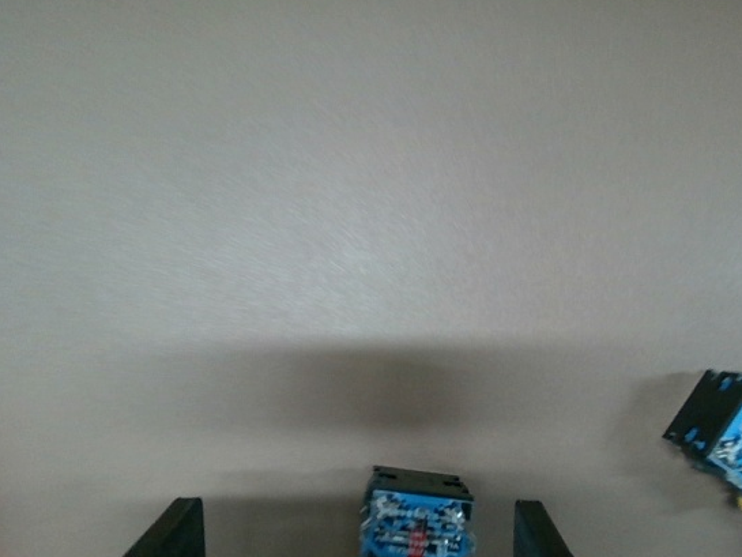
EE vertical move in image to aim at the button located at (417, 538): Down
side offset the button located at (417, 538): Right: 0.7 inches
